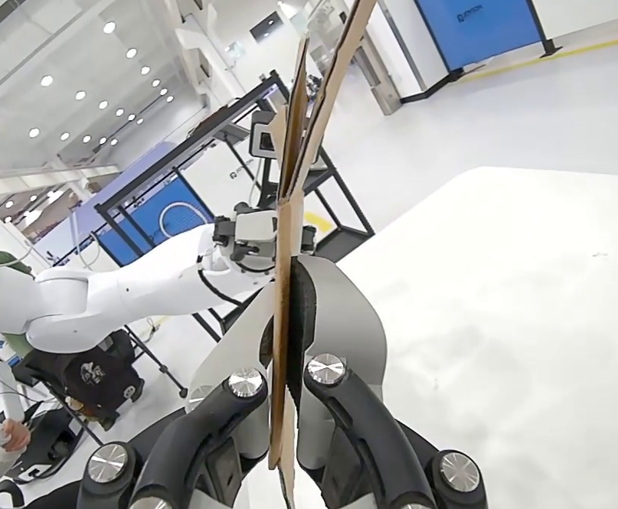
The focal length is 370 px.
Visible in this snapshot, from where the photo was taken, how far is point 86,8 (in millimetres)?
4032

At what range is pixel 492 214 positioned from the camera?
0.547 metres

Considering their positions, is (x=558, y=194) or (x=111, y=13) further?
(x=111, y=13)

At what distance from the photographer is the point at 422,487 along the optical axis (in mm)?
62

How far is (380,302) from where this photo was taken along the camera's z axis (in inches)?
21.38

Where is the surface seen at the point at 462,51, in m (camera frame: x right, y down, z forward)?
(1.542, -2.074, 3.697)

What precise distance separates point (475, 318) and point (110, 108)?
616.7 centimetres

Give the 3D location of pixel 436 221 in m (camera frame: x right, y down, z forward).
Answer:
(0.216, -0.059, 0.633)

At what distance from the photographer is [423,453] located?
7.6cm

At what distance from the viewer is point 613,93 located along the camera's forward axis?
1875mm

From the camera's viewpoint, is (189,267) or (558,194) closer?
(189,267)

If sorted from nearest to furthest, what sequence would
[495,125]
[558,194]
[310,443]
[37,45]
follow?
1. [310,443]
2. [558,194]
3. [495,125]
4. [37,45]

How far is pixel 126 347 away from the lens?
1.839 metres

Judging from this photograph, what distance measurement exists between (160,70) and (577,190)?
608.7 cm

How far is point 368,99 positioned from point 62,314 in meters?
4.795

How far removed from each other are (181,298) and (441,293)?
12.98 inches

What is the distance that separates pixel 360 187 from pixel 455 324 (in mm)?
2809

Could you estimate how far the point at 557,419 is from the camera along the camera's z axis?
271 millimetres

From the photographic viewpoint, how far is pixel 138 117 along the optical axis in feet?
17.472

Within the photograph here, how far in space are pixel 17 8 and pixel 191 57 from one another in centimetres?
222.2

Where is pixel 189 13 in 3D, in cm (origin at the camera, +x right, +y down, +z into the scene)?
(-170.8, -342.0, 510.2)

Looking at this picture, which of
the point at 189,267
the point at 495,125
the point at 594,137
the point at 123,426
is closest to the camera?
the point at 189,267

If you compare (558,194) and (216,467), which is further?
(558,194)
